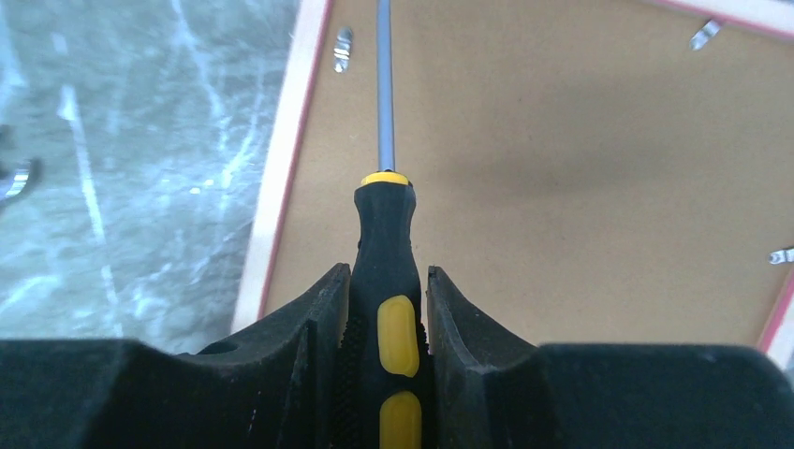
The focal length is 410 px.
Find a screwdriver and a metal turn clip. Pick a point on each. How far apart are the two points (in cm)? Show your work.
Screwdriver: pixel (386, 224), depth: about 12.7 cm
Metal turn clip: pixel (342, 50), depth: about 24.1 cm
Difference in the image plane: about 10.8 cm
Depth difference = 24.1 - 12.7 = 11.4 cm
Straight-line distance = sqrt(difference in the image plane^2 + depth difference^2) = sqrt(10.8^2 + 11.4^2) = 15.7 cm
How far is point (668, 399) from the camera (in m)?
0.031
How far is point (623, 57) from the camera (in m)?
0.237
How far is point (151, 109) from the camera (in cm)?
25.0
